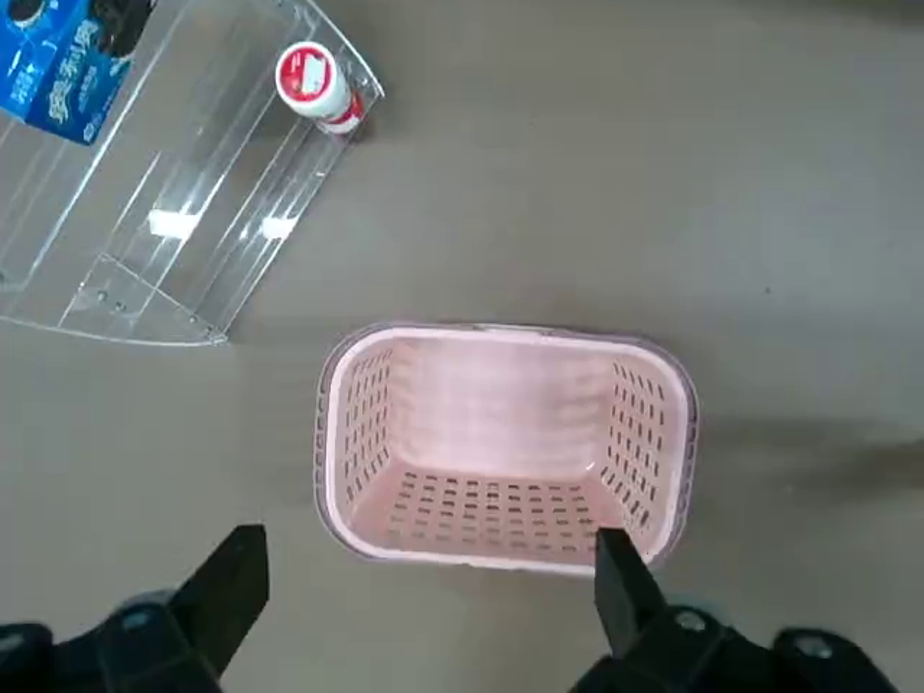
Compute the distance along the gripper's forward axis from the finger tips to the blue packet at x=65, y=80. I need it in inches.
8.5 inches
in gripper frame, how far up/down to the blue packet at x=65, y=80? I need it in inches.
up: 7.8 inches
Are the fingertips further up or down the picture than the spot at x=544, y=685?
up
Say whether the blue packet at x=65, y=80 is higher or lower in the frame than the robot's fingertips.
higher
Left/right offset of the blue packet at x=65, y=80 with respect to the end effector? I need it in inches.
left: 9.7 inches
